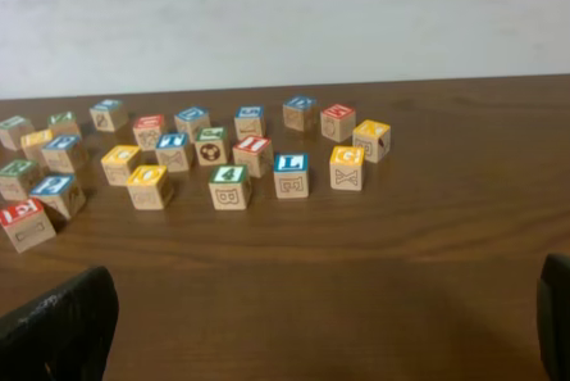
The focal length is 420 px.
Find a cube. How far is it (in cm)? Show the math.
Pixel: (229, 186)
Endpoints: (229, 166), (229, 209)
Size in the image = 209 - 166 = 43 px
Physical size: about 4.0 cm
Depth = focal length * physical size / size in the image = 420 * 4.0 / 43 = 39.1 cm
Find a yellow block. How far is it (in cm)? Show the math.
Pixel: (346, 155)
Endpoints: (332, 155), (364, 155)
Size in the image = 364 - 332 = 32 px
Physical size: about 3.0 cm
Depth = focal length * physical size / size in the image = 420 * 3.0 / 32 = 39.4 cm
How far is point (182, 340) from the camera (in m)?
0.274
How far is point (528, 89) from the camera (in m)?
0.573
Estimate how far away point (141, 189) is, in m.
0.379
